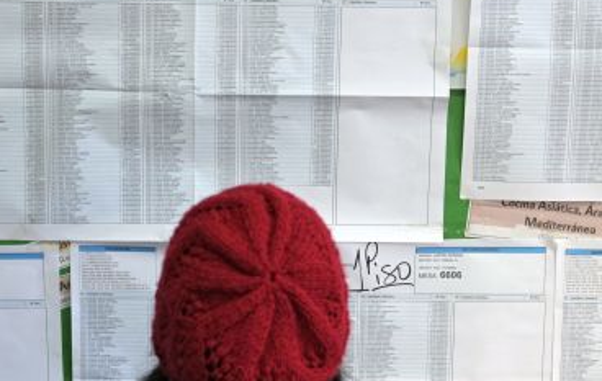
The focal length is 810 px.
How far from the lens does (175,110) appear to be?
1210mm

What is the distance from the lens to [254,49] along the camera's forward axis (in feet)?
3.98

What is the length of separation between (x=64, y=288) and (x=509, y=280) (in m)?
0.68

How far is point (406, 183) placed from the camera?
4.07 ft

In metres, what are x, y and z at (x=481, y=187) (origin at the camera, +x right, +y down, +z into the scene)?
(0.27, 0.00, 1.25)

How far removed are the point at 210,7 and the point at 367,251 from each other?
43 centimetres

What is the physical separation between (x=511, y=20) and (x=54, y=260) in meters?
0.77

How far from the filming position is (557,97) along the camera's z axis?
1.25 metres

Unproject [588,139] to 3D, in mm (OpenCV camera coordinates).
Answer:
(432, -75, 1260)

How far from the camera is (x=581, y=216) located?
4.17ft

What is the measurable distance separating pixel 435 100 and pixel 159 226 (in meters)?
0.46

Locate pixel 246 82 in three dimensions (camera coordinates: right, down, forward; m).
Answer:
(-0.08, -0.16, 1.21)

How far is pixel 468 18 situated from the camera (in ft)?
4.06

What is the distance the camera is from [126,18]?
1.20m

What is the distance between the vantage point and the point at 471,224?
1.26 meters

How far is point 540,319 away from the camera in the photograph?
1.26 meters

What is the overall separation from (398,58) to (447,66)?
0.07m

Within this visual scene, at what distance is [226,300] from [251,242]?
2.0 inches
